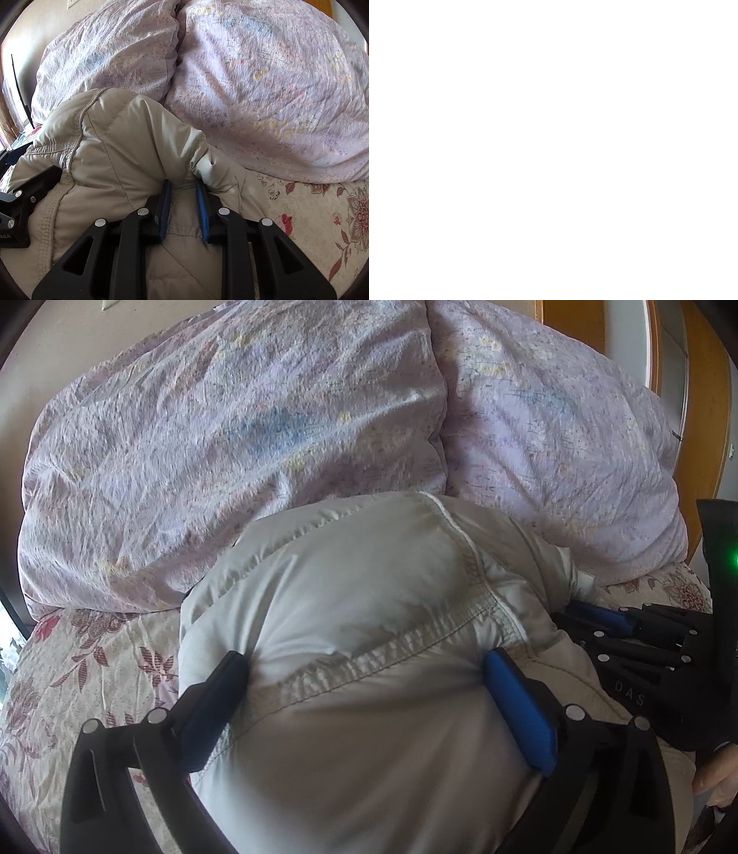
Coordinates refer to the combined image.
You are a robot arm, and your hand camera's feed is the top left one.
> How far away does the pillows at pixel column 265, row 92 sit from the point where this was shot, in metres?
~0.143 metres
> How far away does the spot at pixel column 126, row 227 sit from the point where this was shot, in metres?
~0.061 metres
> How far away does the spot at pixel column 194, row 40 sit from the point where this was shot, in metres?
~0.165 metres
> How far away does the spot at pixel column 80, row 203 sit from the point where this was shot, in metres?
~0.082 metres
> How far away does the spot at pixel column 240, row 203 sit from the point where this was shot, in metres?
~0.102 metres
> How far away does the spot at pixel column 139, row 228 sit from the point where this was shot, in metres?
~0.063 metres
